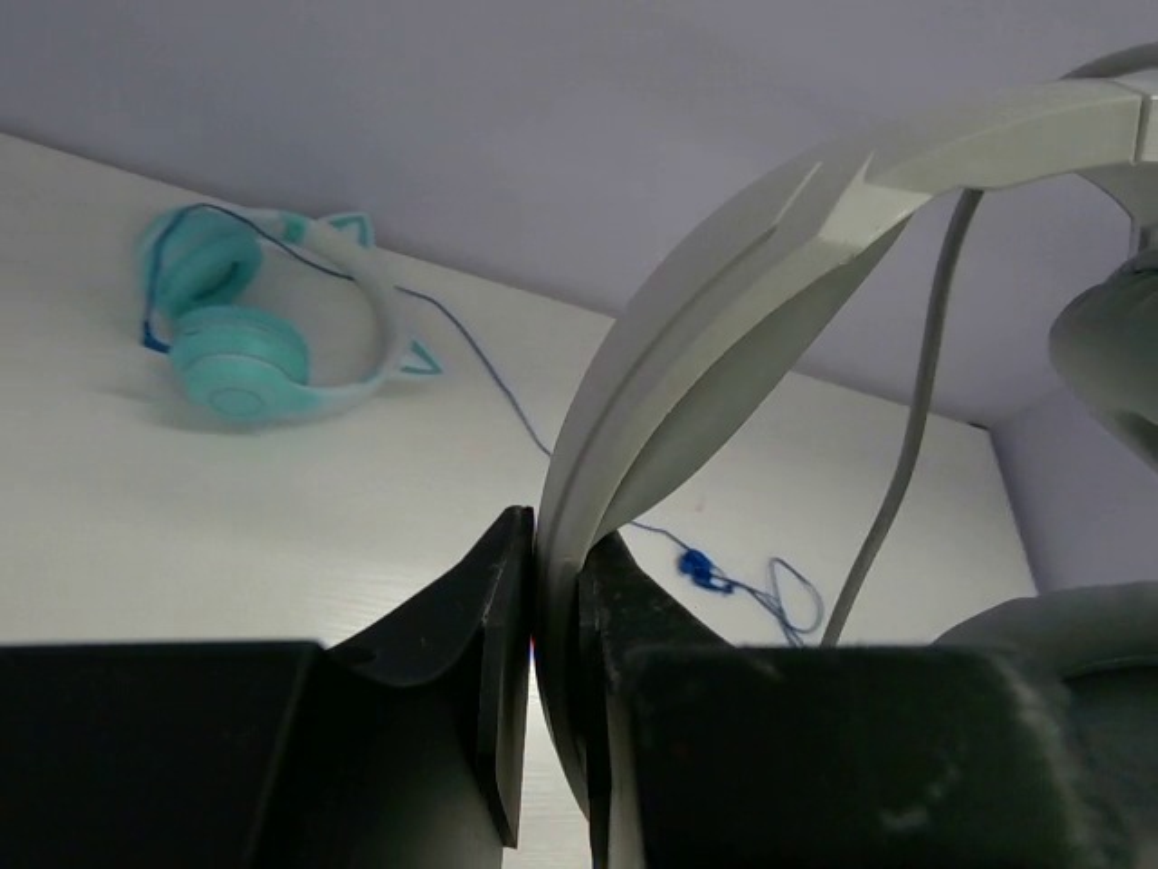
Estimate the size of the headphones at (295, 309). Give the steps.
Real size ~ 18.7 cm
Edge pixels: (144, 318), (397, 303)
Size in pixels = sqrt((397 - 144)**2 + (318 - 303)**2) = 253 px
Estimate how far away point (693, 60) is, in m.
0.485
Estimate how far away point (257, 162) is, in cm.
55.6
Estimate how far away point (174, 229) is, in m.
0.469
